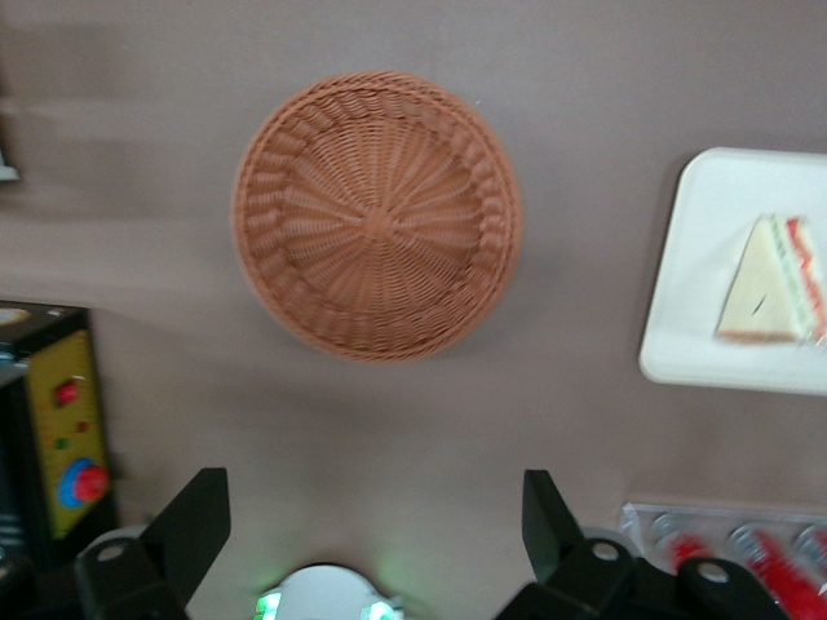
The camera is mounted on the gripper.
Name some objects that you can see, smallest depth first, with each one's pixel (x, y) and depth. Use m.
1. white rectangular tray: [721, 194]; 0.535 m
2. brown wicker basket: [377, 215]; 0.546 m
3. black and yellow box: [57, 497]; 0.565 m
4. red bottle: [676, 541]; 0.659 m

